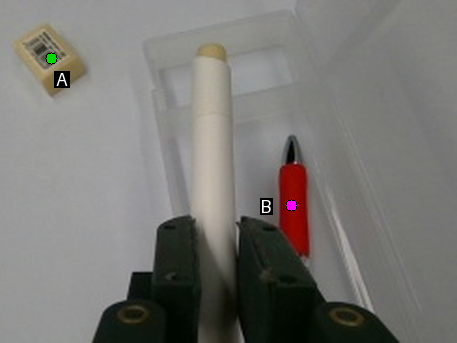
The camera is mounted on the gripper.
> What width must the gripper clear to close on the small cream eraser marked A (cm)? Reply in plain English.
Maybe 2.3 cm.
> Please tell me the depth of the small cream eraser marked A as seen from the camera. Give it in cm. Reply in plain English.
About 19.9 cm.
